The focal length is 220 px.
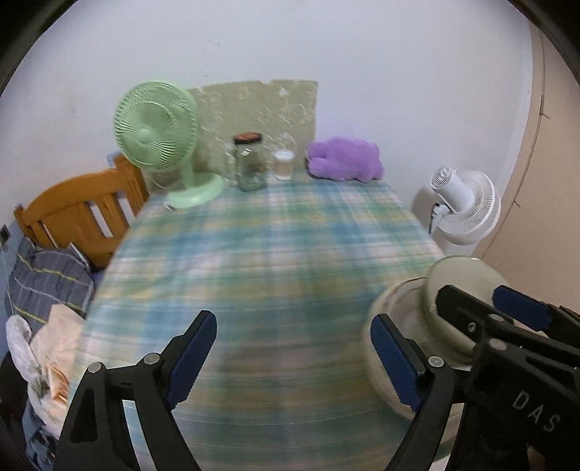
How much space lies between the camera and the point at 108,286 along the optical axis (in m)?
0.32

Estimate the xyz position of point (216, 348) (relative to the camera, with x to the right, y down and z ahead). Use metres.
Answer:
(-0.100, 0.126, 0.262)

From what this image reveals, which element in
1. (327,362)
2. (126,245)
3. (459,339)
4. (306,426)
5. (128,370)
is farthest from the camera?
(126,245)

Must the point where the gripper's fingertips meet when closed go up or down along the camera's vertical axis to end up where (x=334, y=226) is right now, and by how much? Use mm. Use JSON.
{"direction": "up", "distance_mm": 87}

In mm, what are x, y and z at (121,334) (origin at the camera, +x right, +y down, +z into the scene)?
(-267, 128, 255)

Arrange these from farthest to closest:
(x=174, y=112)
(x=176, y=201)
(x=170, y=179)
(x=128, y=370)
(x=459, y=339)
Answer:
1. (x=170, y=179)
2. (x=176, y=201)
3. (x=174, y=112)
4. (x=459, y=339)
5. (x=128, y=370)

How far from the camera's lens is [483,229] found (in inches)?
20.03

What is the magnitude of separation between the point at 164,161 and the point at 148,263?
0.21 metres

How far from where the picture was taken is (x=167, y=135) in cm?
33.4

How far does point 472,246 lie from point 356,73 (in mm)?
1146

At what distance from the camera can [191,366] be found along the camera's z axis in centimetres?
7.7

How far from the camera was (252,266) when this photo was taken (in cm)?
36.6

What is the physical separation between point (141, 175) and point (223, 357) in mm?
638

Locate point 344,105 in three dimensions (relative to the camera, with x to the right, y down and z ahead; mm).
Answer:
(150, -423, 524)

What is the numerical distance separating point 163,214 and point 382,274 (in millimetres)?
505

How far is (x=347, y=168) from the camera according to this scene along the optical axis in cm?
56.6

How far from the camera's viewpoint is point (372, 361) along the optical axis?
0.704 ft

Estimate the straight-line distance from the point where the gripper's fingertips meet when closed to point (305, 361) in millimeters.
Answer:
161

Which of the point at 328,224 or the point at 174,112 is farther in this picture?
the point at 328,224

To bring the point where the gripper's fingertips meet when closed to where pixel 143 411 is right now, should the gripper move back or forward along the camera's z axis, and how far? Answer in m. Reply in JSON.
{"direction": "back", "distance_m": 0.088}

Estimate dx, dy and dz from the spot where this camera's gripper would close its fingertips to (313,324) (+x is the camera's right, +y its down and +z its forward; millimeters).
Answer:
(29, 63, 163)

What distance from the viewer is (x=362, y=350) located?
0.861ft

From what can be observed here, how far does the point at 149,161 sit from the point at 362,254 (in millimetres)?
473

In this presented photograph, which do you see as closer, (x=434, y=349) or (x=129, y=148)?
(x=434, y=349)

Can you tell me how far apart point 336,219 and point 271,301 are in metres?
0.24

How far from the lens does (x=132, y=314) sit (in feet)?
0.93
